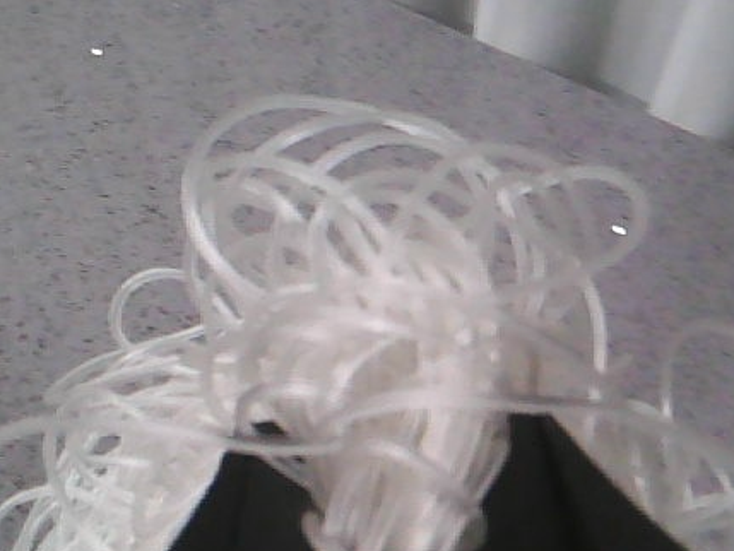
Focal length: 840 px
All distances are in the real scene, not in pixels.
how far the spot at pixel (112,226) from the spot at pixel (300,64)
6.9 inches
how far the spot at pixel (214,510) from the spot at pixel (183,69)
19.2 inches
how far the spot at pixel (425,284) from the spot at pixel (286,310)
0.8 inches
quick check: the spot at pixel (183,69) or the spot at pixel (112,226) closer to cam?
the spot at pixel (112,226)
Depth-wise, which is further back, the spot at pixel (438,139) or the spot at pixel (286,310)?
the spot at pixel (438,139)
what depth is the spot at pixel (425,284) at
4.6 inches
